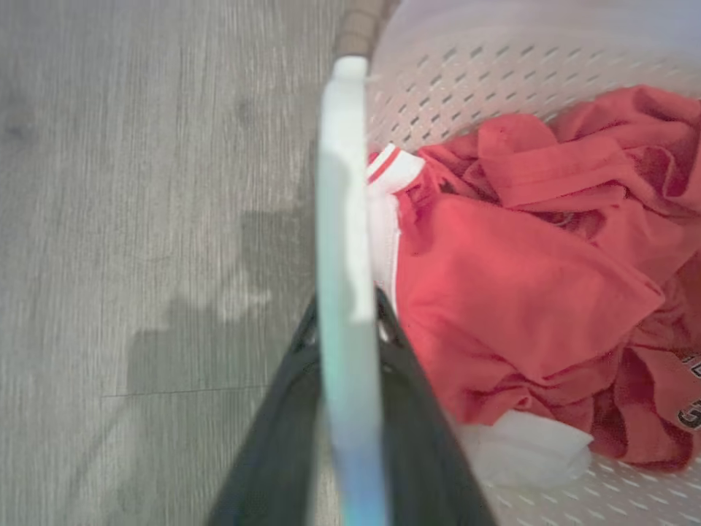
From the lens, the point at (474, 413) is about 0.181 m away.
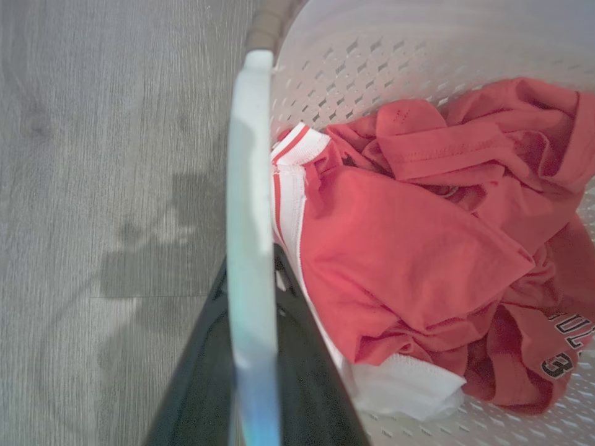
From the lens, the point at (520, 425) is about 0.190 m away.
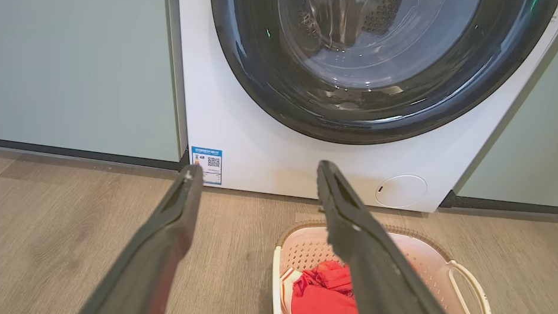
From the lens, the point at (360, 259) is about 0.075 m away.
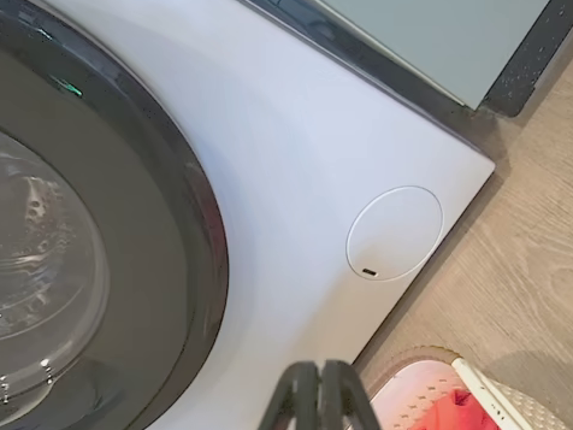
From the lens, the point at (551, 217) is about 0.569 m away.
